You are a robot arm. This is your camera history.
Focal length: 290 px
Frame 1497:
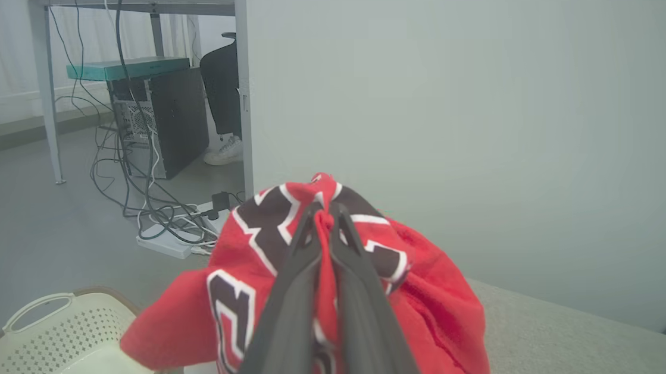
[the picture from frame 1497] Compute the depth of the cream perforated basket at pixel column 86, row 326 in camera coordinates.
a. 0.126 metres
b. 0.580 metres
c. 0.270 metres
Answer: b
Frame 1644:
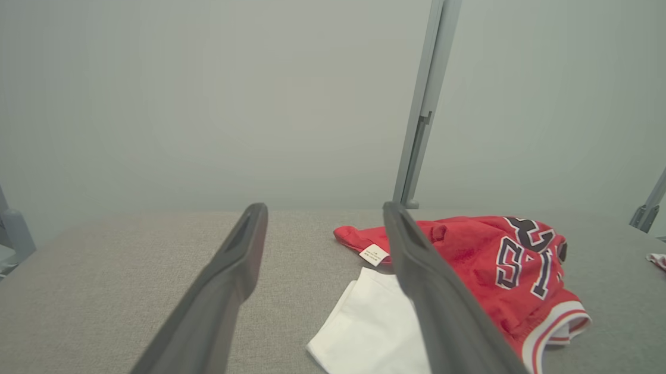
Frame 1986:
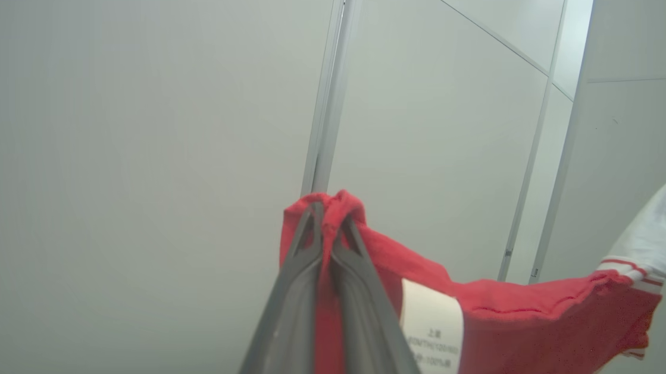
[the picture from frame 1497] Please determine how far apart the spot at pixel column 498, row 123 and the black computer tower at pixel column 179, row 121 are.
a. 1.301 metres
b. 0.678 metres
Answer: a
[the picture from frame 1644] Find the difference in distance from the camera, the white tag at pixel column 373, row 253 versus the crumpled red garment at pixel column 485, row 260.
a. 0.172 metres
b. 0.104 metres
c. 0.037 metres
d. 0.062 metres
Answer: d
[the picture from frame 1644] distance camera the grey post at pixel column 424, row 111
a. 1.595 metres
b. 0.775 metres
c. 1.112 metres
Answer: b
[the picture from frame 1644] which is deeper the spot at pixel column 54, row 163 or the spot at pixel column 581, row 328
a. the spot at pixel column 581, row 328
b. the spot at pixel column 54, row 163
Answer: b
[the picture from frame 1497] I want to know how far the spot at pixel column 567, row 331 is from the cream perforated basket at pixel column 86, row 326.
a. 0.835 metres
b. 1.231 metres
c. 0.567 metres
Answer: a
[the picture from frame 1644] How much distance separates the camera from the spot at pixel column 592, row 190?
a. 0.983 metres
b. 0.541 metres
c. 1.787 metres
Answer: a
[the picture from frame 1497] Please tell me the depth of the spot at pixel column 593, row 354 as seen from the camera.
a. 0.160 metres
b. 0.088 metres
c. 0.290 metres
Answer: c
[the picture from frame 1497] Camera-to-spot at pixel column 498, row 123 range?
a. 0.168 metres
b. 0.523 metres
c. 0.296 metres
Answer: b
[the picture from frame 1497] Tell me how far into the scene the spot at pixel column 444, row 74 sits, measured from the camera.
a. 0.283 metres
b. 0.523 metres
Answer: b
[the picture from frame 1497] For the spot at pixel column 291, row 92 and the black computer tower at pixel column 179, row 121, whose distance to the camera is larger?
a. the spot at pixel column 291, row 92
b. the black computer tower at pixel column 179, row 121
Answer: b
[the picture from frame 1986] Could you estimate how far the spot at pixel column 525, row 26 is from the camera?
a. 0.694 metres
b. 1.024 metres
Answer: b
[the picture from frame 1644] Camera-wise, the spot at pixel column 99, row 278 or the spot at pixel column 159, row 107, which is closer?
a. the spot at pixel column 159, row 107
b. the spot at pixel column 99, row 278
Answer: b
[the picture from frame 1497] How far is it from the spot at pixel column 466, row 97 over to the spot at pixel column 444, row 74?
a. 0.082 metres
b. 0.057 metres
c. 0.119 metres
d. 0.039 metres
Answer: b
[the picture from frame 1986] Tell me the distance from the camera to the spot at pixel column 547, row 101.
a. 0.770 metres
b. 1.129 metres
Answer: b
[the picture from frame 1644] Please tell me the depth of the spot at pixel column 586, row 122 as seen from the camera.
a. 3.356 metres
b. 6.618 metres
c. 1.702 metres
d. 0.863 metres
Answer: d
